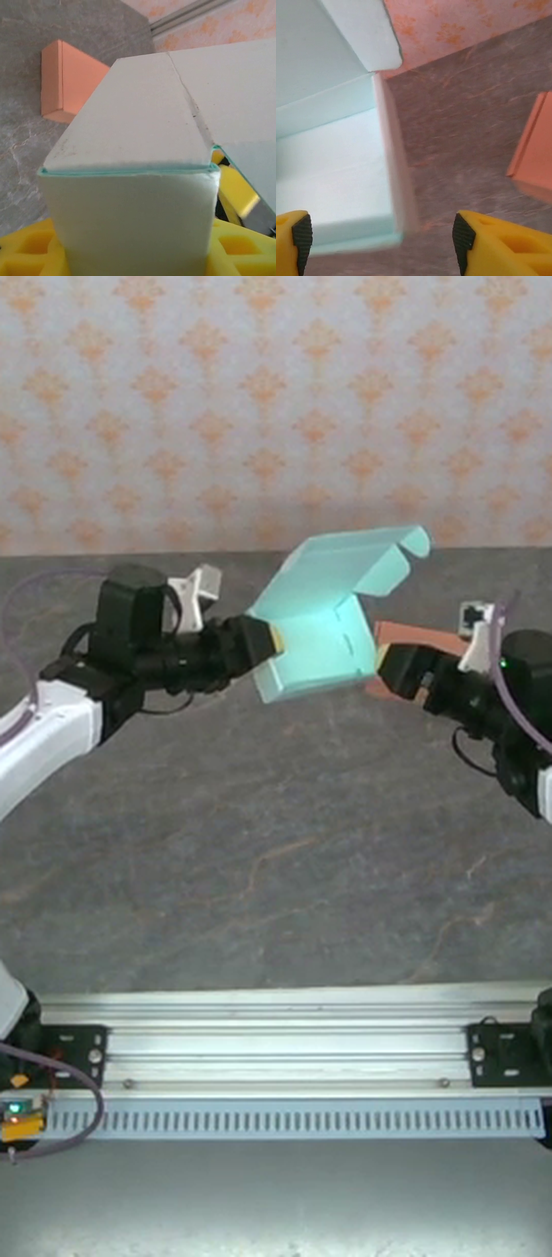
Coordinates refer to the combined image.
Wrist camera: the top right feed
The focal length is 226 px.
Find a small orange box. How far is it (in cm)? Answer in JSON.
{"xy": [540, 144], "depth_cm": 21.3}
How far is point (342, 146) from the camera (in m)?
0.182
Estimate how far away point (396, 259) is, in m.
0.305
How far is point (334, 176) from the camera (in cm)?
17.8
